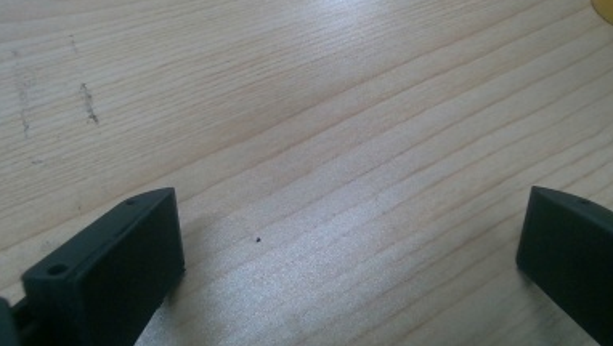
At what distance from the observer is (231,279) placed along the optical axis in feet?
0.34

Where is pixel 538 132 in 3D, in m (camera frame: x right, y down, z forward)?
(0.084, -0.015, 0.124)

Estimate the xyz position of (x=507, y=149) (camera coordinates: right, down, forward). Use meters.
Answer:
(0.071, -0.008, 0.122)

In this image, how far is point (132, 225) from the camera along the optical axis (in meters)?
0.07

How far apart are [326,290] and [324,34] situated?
0.10m

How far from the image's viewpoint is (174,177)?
12.0 centimetres

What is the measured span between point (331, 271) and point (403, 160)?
0.150 ft

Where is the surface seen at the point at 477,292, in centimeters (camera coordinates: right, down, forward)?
(5.0, 3.5, 10.0)

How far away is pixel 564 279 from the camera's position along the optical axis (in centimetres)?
7.4

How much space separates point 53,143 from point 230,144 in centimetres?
6.4

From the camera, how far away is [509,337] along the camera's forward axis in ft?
0.31

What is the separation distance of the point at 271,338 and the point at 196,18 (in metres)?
0.14

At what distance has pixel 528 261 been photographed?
0.09 m

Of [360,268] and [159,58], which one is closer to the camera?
[360,268]

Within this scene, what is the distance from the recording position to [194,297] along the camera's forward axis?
0.10m

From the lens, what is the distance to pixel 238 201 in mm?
115

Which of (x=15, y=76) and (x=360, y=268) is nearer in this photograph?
(x=360, y=268)

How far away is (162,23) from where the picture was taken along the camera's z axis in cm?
15.5

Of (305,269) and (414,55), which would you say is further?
(414,55)

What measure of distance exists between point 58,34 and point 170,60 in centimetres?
5.4

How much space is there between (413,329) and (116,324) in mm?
75
